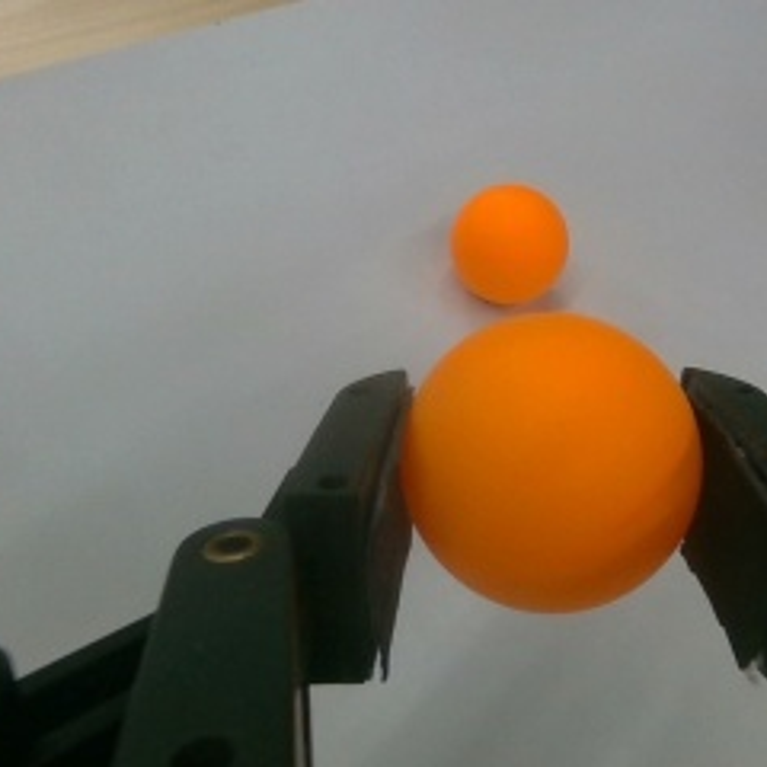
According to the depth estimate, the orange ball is 3 inches from the camera.
